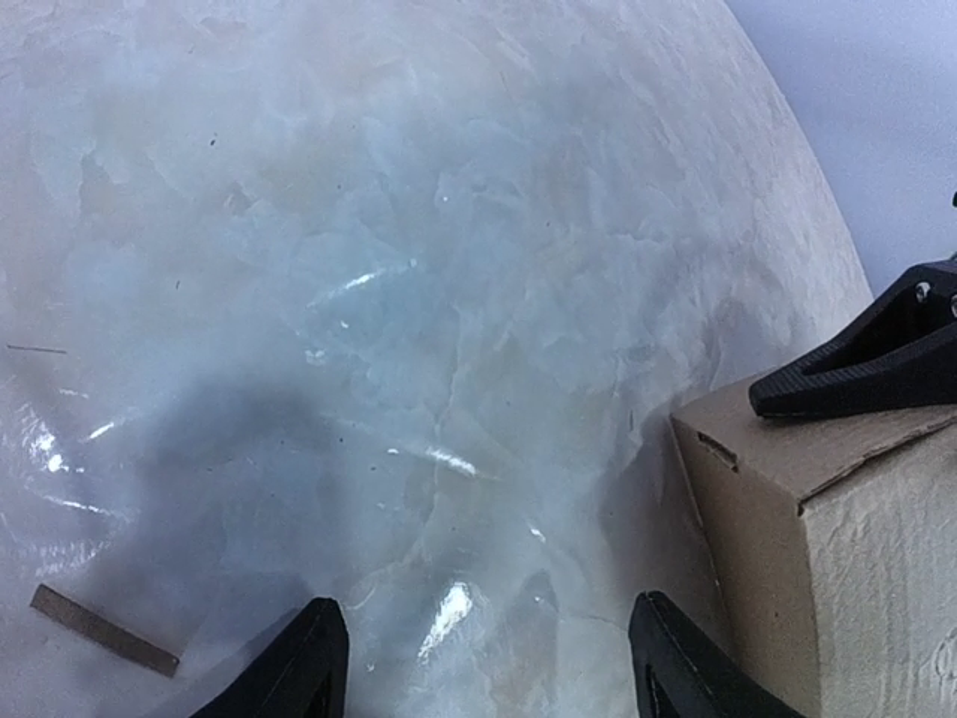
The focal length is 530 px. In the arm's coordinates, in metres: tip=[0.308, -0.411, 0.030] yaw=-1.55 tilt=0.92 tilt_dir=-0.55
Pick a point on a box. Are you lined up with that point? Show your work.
Box: pixel (829, 516)
Where the gripper would land if it went straight down: (432, 605)
Error right in the image ≈ 0.047 m
Error up in the image ≈ 0.016 m
Image right, in the arm's axes = (cos(yaw), sin(yaw)) = (cos(-1.55), sin(-1.55)) = (0.021, -1.000)
Image up, in the arm's axes = (-sin(yaw), cos(yaw)) = (1.000, 0.021)
Move = error right × image right + error up × image up = 0.047 × (0.021, -1.000) + 0.016 × (1.000, 0.021) = (0.017, -0.047) m
Goal = tip + move = (0.308, -0.411) + (0.017, -0.047) = (0.325, -0.458) m
Distance to move = √(0.017² + (-0.047)²) = 0.050 m
Lined up (within 0.02 m)? 0.050 ≥ 0.02, so no
